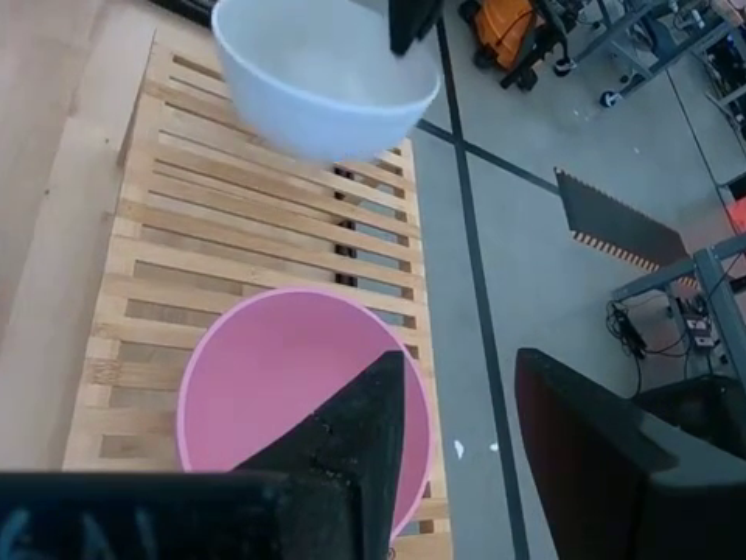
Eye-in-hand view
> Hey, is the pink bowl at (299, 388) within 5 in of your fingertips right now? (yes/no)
No
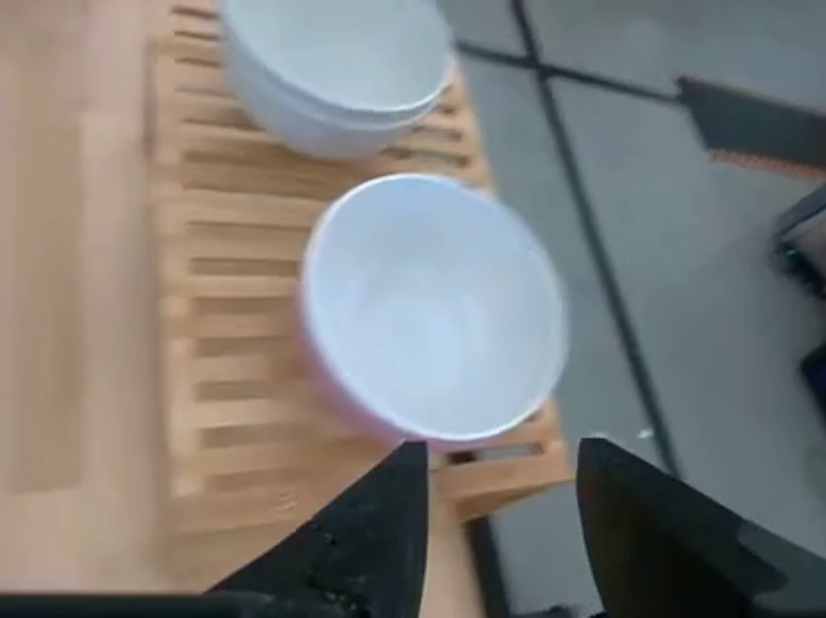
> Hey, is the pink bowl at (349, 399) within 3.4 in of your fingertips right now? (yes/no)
No
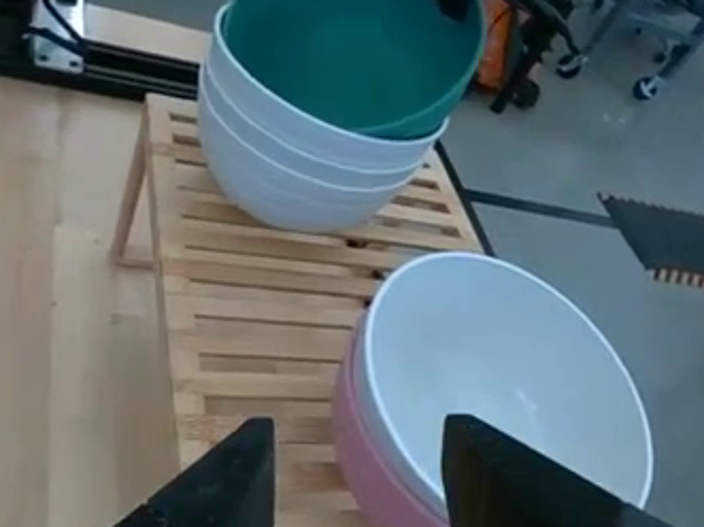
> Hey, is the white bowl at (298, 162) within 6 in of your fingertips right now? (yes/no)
No
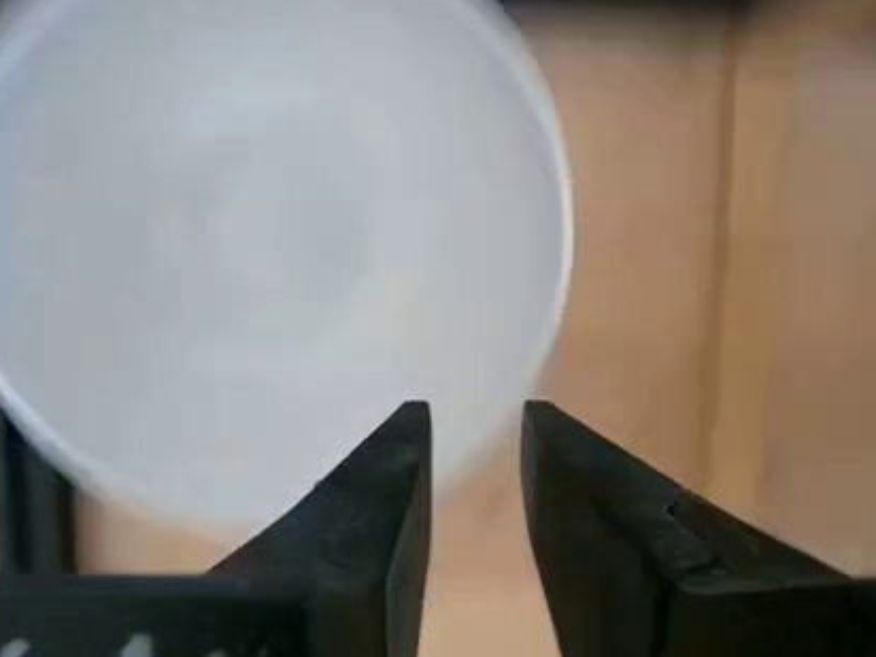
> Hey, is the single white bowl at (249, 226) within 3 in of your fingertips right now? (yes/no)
No
